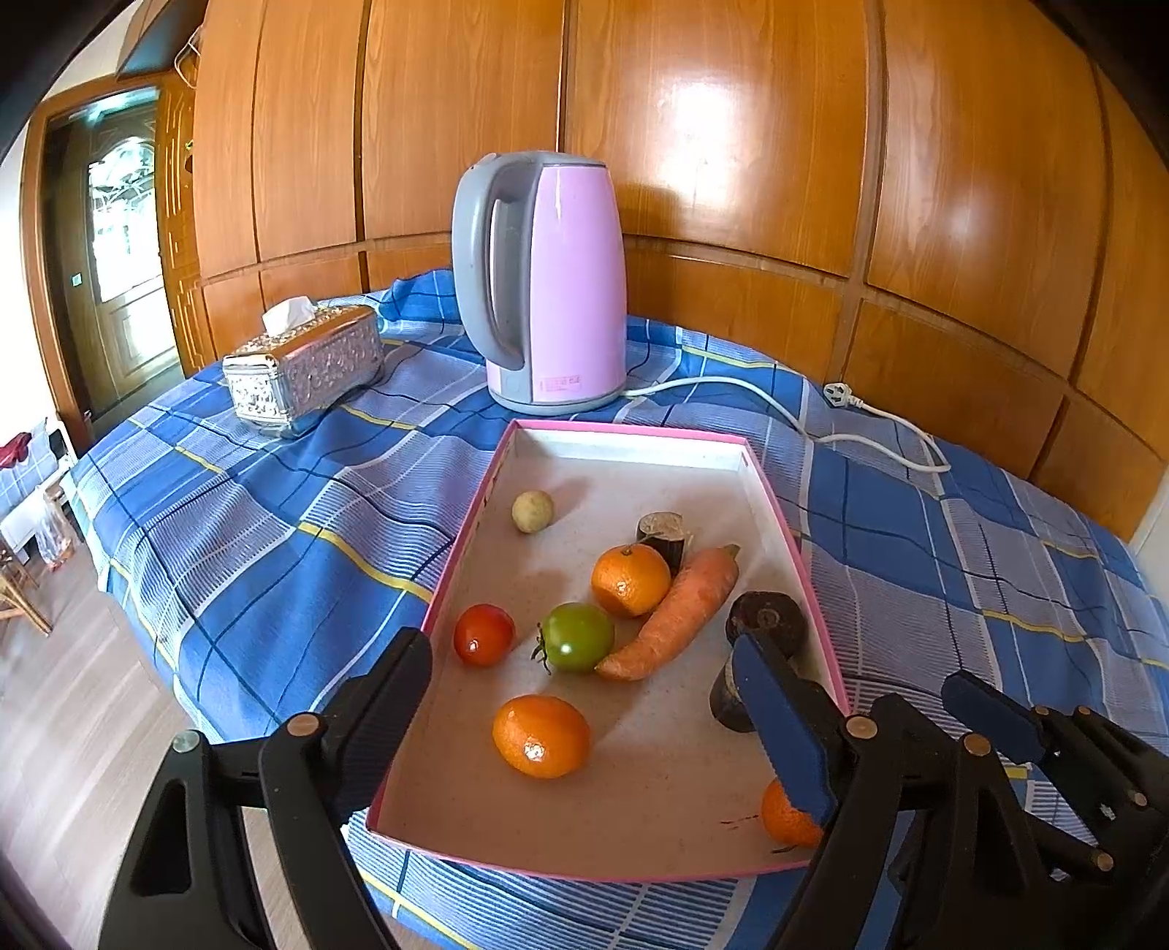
Operator: in the image, relative to the carrot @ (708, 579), is the silver tissue box @ (286, 377) left or right?
Robot: Left
Operator: When the pink-rimmed tray @ (663, 803) is moved to the pink kettle, is the motion up or down in the image?
Robot: Up
Operator: To bring the red tomato @ (484, 631) to the carrot, is the motion to the right or to the left in the image?
Robot: Right
Operator: To drag the red tomato @ (484, 631) across to the pink-rimmed tray @ (663, 803), does it go up or down in the image?
Robot: Down
Operator: Does the green tomato @ (578, 631) have to move farther from or closer to the camera to get to the silver tissue box @ (286, 377)?
Robot: Farther
Operator: Which way, closer to the camera or farther from it, must the silver tissue box @ (286, 377) be carried to arrive at the red tomato @ (484, 631)?
Robot: Closer
Operator: To reach where the pink-rimmed tray @ (663, 803) sits, must the pink kettle move closer to the camera or farther from the camera?
Robot: Closer
